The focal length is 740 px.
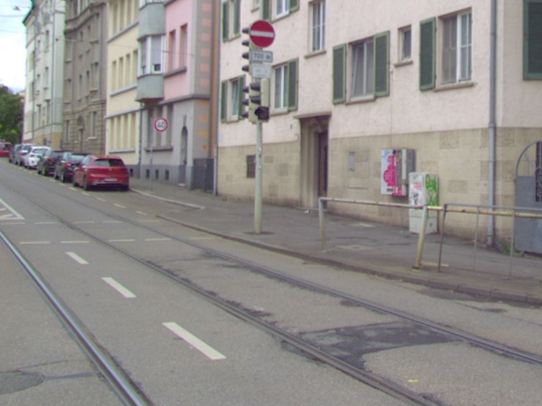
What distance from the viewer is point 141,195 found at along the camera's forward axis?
31461mm

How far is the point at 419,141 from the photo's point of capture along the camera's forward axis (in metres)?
16.0

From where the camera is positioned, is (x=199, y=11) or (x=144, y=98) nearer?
(x=199, y=11)

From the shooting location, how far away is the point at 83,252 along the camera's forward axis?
14091 millimetres

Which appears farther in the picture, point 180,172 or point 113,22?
point 113,22

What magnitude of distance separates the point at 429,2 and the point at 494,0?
2240mm

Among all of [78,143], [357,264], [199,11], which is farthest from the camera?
[78,143]

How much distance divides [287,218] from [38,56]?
60.9 meters

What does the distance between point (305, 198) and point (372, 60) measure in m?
5.01

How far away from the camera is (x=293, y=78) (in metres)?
22.1

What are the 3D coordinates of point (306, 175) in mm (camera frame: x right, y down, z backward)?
(1060, -763, -21541)

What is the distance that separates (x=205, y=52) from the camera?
31214mm

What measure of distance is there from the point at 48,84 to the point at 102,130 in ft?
71.7

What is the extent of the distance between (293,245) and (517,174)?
4446 millimetres

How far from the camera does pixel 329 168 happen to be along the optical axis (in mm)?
19847

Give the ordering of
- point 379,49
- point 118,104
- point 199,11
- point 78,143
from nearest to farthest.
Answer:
point 379,49 < point 199,11 < point 118,104 < point 78,143

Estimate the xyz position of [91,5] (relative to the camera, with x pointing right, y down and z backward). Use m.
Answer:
(-12.48, -13.54, -53.16)

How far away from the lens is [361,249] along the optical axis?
13.7 metres

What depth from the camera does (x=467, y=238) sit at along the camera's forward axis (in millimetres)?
14469

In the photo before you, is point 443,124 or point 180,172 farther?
point 180,172

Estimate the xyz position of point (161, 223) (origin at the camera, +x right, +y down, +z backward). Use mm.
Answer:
(-2846, 496, -20257)

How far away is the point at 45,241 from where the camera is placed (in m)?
15.5

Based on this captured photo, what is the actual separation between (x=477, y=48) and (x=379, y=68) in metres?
3.67
